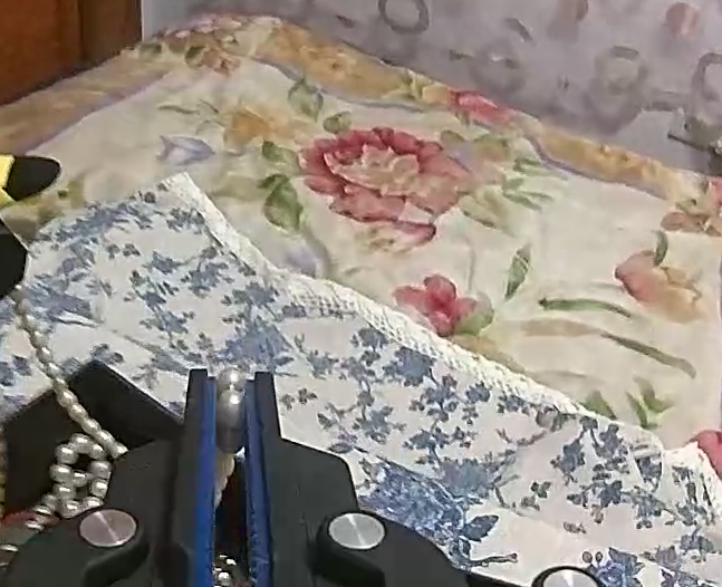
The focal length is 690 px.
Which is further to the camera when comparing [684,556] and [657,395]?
[657,395]

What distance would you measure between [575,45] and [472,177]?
3.259ft

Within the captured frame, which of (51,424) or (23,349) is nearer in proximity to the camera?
(51,424)

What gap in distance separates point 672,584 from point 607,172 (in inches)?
38.87

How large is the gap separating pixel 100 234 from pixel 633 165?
3.089ft

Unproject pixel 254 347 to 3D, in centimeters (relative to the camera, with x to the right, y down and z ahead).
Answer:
(-9.9, 5.1, 64.2)

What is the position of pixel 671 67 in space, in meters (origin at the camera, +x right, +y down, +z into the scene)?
(0.902, -0.600, 1.731)

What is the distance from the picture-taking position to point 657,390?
2.499ft

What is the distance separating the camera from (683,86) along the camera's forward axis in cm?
174.9

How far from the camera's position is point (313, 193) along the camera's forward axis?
0.97 m

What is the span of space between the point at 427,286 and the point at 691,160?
4.693 ft

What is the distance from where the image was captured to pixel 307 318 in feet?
2.42

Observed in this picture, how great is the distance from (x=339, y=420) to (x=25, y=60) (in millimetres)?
912

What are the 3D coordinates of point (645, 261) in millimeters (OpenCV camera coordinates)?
(426, -38, 962)

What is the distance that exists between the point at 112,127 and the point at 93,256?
0.42 meters

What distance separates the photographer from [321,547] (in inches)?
3.24

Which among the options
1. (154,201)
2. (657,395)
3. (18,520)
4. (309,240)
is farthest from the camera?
(309,240)

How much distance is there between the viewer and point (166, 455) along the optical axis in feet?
0.32

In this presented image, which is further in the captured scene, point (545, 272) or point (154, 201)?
point (545, 272)

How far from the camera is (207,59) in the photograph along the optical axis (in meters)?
1.18

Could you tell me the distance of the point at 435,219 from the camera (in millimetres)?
974

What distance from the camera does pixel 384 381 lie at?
2.281ft

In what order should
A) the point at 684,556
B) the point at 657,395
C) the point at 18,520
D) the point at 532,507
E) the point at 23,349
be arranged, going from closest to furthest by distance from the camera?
the point at 18,520 < the point at 23,349 < the point at 684,556 < the point at 532,507 < the point at 657,395
